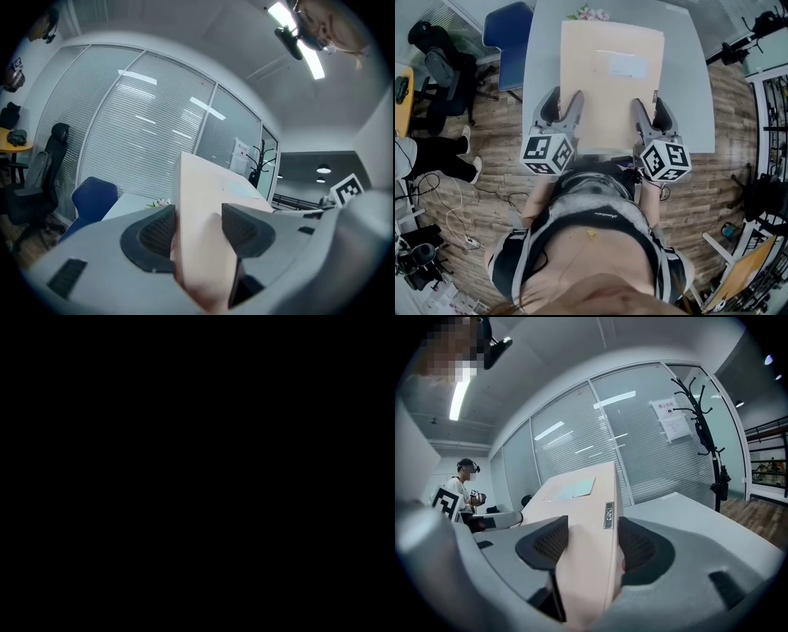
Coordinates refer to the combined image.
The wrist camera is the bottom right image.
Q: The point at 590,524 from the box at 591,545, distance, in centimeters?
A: 2.6
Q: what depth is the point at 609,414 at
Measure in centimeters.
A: 89.2
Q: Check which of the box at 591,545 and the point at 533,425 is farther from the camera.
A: point at 533,425
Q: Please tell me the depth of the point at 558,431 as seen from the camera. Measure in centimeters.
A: 109.4
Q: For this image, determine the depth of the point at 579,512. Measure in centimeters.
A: 12.5
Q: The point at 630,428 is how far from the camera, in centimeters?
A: 83.5
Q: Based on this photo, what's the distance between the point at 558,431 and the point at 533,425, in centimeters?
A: 57.5
